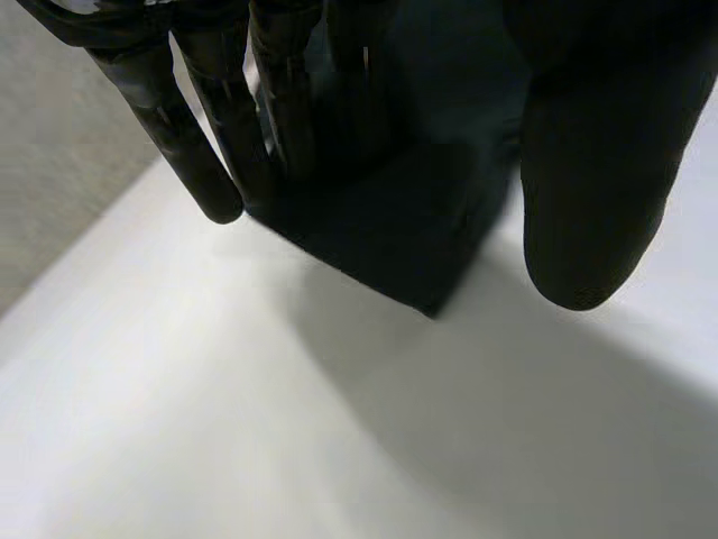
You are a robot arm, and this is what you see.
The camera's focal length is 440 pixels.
what's the real distance the spot at 28,274 to the spot at 6,249
Report lengths in cm.
roughly 3.8 cm
So how far is the spot at 106,99 from the spot at 40,218, in cm?
roughly 16.1 cm
please estimate depth for the spot at 108,168
Report lengths in cm.
roughly 54.0 cm
In this picture, how far from the camera is the spot at 6,249, in cm?
roughly 50.7 cm
What's the 3D distance the spot at 44,84 to the spot at 73,217, in cm?
roughly 15.1 cm
Please tell me the depth of the spot at 28,274 as seen from the camera. Report lengths in cm.
roughly 53.0 cm
what is distance of the spot at 73,217 to the camera
Report lengths in cm.
roughly 53.9 cm
